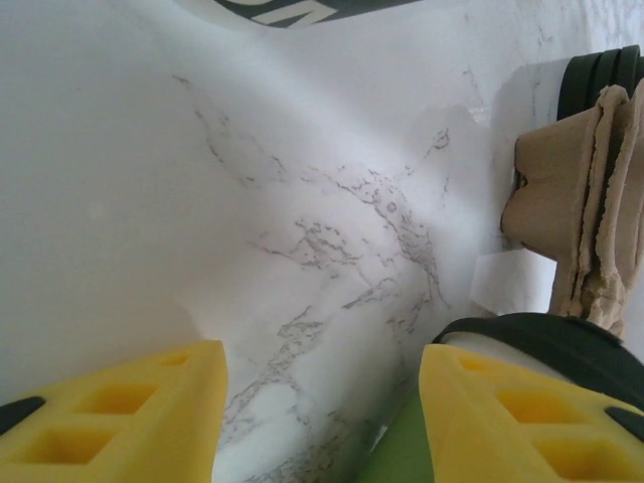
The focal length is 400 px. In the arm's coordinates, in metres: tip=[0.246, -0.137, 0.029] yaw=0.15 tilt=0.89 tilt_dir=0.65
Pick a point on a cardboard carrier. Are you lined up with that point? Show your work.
Cardboard carrier: at (594, 201)
Spot straight below the gripper: (268, 339)
Offset right in the image ≈ 0.143 m
Offset up in the image ≈ 0.037 m
Image right, in the arm's axes = (cos(yaw), sin(yaw)) = (cos(0.15), sin(0.15)) = (0.989, 0.149)
Image up, in the arm's axes = (-sin(yaw), cos(yaw)) = (-0.149, 0.989)
Move = offset right × image right + offset up × image up = 0.143 × (0.989, 0.149) + 0.037 × (-0.149, 0.989) = (0.136, 0.058) m
Goal = tip + move = (0.246, -0.137) + (0.136, 0.058) = (0.382, -0.079) m
Distance to move = √(0.136² + 0.058²) = 0.148 m
Lined up (within 0.02 m)? 0.148 ≥ 0.02, so no
